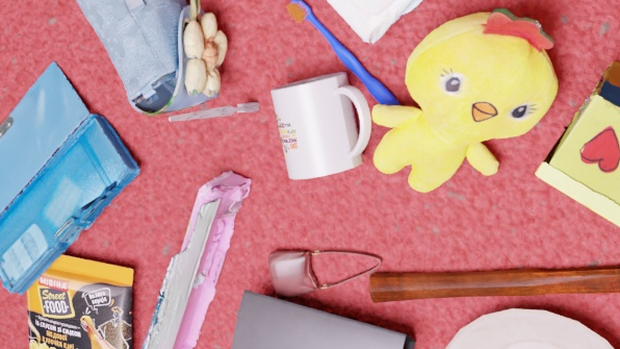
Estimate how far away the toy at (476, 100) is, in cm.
86.9
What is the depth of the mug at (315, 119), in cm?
93.2
